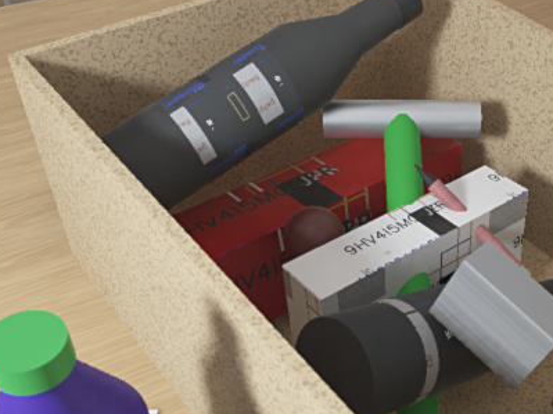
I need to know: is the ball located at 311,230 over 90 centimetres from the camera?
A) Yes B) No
B
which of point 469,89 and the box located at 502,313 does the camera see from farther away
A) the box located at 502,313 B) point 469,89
B
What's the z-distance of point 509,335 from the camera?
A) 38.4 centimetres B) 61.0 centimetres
A
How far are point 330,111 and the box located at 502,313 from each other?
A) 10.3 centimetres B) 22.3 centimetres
B
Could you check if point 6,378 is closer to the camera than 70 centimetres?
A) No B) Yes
B
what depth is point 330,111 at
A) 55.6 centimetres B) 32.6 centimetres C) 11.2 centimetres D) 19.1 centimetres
A
